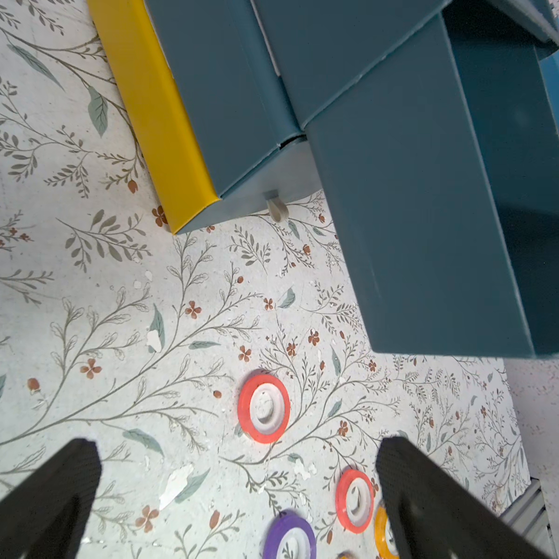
(1) If this camera image were flipped horizontally once, which side of the yellow strip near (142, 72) would the purple tape roll be on: right or left?
a. left
b. right
Solution: a
(2) Should the camera swing left or right to carry the yellow strip away from the centre of the view?
a. right
b. left
Solution: a
